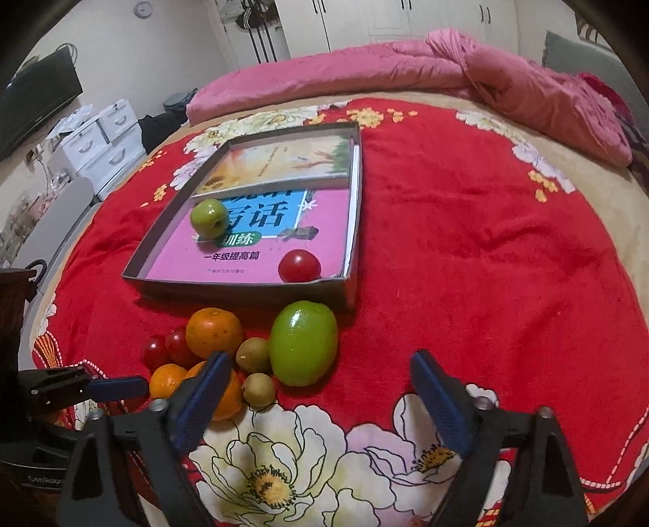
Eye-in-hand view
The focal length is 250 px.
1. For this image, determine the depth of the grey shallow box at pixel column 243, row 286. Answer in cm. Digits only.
15.8
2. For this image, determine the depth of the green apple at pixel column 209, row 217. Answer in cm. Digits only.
21.6
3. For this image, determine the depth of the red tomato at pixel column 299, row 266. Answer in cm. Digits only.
17.0
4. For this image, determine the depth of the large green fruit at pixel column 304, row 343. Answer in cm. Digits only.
13.9
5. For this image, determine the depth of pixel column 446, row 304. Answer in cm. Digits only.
15.5
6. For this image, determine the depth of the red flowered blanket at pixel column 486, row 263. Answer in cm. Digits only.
17.3
